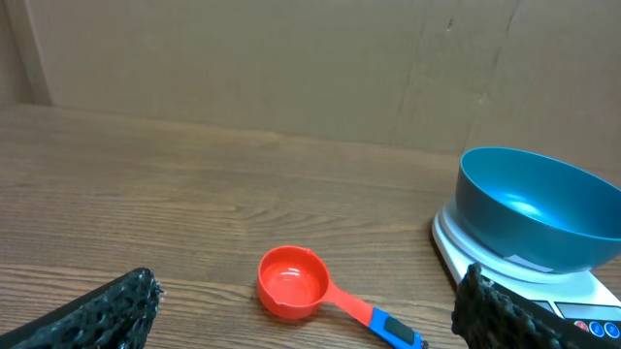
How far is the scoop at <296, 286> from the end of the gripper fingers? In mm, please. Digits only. 208
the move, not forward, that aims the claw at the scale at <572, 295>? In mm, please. right 254, then down 165
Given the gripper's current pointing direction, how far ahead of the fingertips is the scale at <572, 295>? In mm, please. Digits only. 150
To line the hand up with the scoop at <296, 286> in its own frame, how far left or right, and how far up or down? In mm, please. left 13, then down 148
